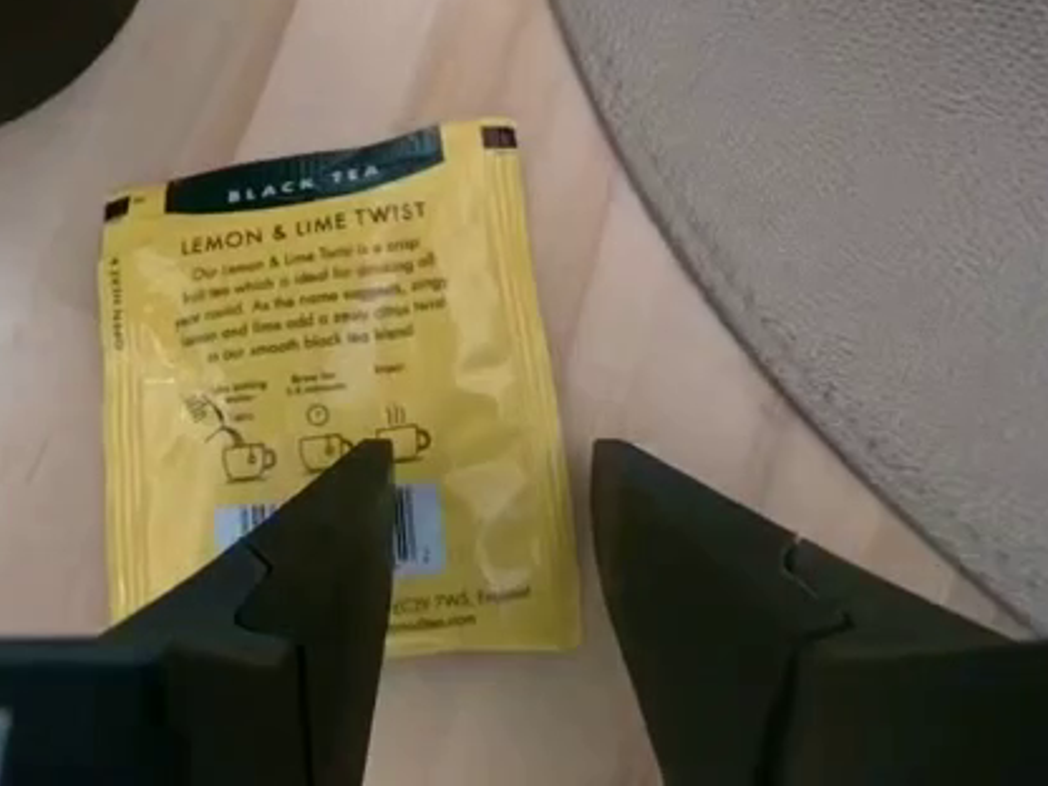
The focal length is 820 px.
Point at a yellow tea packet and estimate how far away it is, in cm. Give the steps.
Position in the image: (341, 384)
Opposite edges: (103, 405), (554, 383)
Size in pixels = sqrt((554 - 103)^2 + (405 - 383)^2) = 452 px
True size ≈ 6.4 cm
Depth = focal length * true size / size in pixels = 820 * 6.4 / 452 = 11.6 cm
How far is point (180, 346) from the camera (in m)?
0.11
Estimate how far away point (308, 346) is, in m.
0.11
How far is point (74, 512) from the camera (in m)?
0.12
